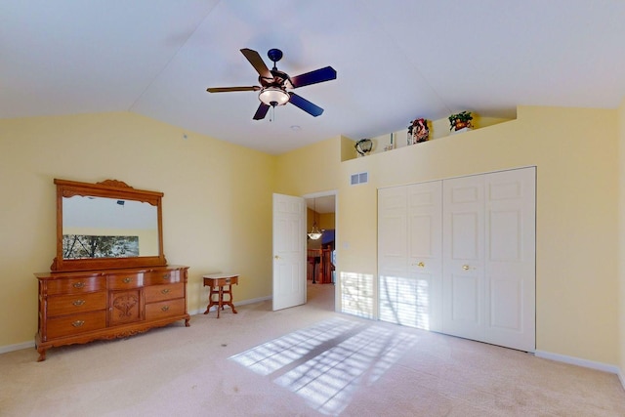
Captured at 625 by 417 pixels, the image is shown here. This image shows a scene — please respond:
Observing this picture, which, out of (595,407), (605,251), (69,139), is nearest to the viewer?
(595,407)

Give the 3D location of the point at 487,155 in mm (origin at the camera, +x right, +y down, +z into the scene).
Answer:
(2150, -647, 3566)

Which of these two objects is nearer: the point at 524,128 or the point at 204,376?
the point at 204,376

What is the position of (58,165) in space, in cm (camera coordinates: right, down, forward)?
(-321, -54, 367)

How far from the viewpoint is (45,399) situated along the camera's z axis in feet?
7.65

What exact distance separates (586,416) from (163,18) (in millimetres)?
4443

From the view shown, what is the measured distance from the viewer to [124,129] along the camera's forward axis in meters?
4.23

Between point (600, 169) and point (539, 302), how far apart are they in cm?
148

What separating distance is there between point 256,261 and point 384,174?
3.07 metres

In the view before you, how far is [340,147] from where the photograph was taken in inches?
201

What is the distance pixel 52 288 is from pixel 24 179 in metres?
1.38

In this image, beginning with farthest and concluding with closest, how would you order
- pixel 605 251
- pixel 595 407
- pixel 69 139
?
pixel 69 139
pixel 605 251
pixel 595 407

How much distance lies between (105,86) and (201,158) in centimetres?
196

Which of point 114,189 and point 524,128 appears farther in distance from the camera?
point 114,189

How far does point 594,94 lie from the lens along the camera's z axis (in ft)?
8.82

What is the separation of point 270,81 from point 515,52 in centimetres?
207

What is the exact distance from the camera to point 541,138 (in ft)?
10.5

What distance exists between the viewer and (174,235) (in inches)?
184

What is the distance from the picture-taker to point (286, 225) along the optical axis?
5.36 metres

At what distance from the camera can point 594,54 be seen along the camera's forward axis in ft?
7.09

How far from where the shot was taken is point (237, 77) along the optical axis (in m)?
3.34

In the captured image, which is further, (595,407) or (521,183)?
(521,183)

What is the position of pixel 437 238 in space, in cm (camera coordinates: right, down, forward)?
(169, 41, 394)
